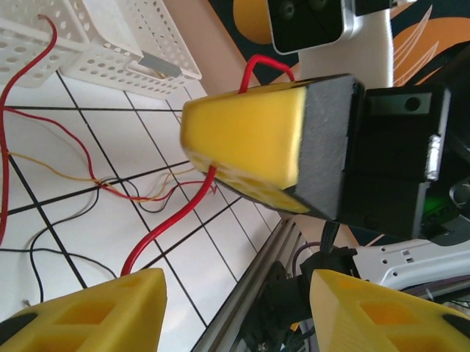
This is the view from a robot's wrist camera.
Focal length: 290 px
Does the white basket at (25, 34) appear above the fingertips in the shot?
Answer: Yes
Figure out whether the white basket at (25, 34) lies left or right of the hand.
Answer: Left
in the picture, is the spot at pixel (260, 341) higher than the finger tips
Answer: No
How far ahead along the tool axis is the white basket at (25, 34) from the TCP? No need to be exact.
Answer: Roughly 18 cm
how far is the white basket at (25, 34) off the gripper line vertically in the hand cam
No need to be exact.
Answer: Up: 7 cm
